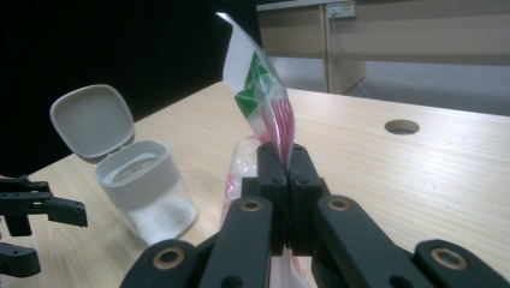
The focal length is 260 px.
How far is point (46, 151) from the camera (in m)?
0.856
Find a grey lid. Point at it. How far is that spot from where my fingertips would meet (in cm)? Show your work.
Where the fingertips would meet: pixel (275, 159), depth ~ 11.2 cm
Grey lid: pixel (90, 117), depth ~ 29.0 cm
Forward = object depth - fingertip depth = 29.0 - 11.2 = 17.8 cm
Right of the fingertips ~ -19.1 cm
Down from the fingertips ~ -3.7 cm
Straight-line distance = sqrt(forward**2 + right**2 + down**2) = sqrt(17.8**2 + (-19.1)**2 + (-3.7)**2) = 26.4 cm
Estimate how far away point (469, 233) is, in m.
0.250
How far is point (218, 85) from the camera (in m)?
0.761
